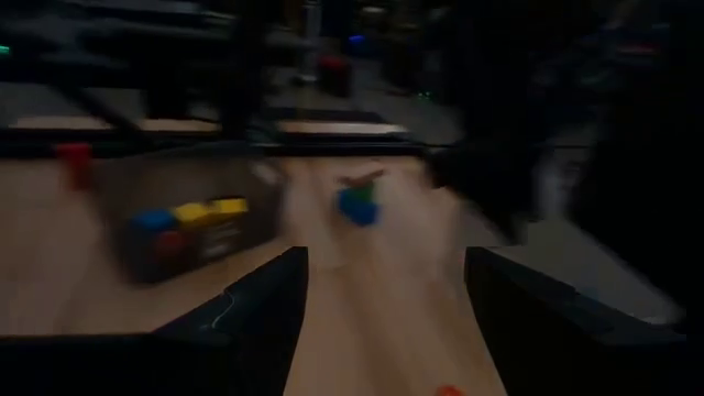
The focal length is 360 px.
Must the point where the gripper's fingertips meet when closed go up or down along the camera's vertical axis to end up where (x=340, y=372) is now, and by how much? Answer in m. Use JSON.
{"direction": "down", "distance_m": 0.129}

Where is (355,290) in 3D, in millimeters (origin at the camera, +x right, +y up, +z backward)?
(1, -100, -387)

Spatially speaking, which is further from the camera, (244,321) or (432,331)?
(432,331)

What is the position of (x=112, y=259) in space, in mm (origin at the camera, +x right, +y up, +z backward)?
(-258, -64, -376)

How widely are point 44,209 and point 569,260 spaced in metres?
0.63

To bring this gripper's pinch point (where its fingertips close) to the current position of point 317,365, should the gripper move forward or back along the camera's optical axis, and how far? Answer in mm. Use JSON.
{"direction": "forward", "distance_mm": 196}

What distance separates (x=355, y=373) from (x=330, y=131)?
0.55 m

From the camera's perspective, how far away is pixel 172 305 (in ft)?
1.10

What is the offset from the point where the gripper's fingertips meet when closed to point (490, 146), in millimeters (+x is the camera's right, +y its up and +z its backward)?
(89, 57, -155)

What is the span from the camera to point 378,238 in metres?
0.48

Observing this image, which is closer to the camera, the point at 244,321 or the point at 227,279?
the point at 244,321

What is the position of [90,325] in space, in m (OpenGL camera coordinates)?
(-0.229, -0.109, -0.306)

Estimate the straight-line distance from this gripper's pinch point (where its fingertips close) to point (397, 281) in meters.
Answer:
0.31

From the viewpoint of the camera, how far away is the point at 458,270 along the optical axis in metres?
0.41

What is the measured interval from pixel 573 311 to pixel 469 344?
0.31 m

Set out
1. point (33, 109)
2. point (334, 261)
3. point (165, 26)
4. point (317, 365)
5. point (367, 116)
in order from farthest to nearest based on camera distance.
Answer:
1. point (367, 116)
2. point (165, 26)
3. point (33, 109)
4. point (334, 261)
5. point (317, 365)

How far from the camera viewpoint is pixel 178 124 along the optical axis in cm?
68.9

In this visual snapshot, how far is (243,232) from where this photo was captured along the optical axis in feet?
1.32

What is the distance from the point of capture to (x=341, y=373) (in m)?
0.30

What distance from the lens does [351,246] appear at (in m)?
0.45

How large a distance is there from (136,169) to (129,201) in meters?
0.04

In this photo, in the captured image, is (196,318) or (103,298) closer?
(196,318)

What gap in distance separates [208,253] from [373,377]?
0.21 meters

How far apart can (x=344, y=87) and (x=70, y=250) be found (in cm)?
357.9

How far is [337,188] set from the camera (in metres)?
0.58

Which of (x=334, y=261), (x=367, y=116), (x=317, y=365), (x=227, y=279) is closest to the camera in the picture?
(x=317, y=365)

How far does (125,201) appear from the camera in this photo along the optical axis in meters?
0.42
